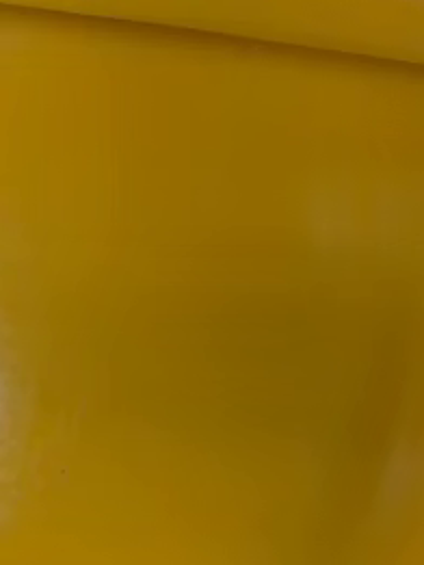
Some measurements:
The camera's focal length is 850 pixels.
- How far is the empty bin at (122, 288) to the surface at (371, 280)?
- That's roughly 0.082 metres.
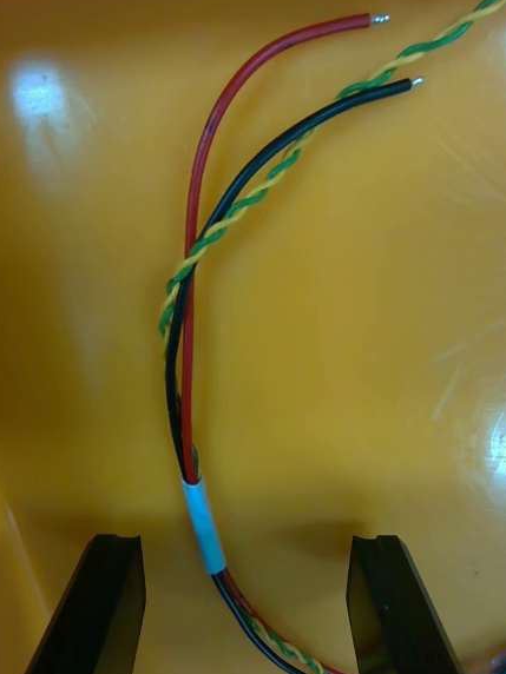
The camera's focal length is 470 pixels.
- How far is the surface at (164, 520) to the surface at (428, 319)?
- That's roughly 0.073 metres.
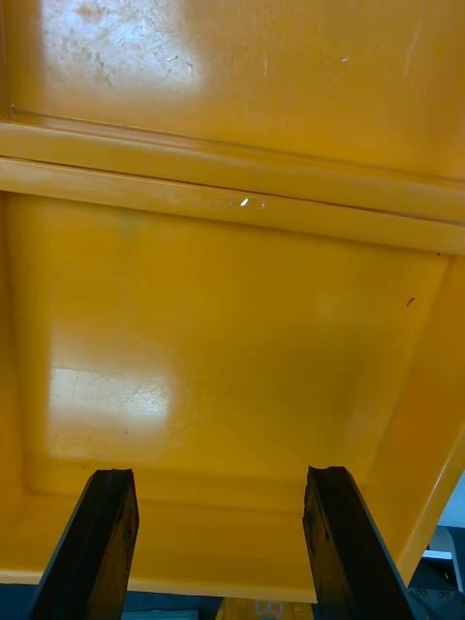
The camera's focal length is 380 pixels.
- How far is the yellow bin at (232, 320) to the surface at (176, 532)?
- That's roughly 0.198 metres.
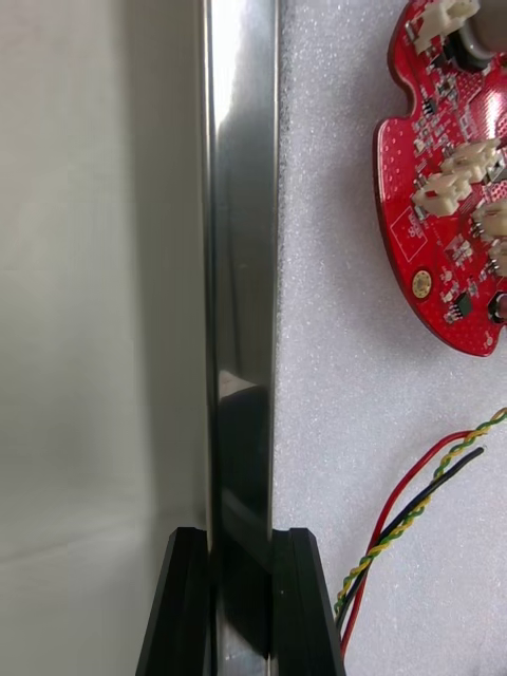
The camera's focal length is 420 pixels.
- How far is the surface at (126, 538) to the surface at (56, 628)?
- That's roughly 0.032 metres.
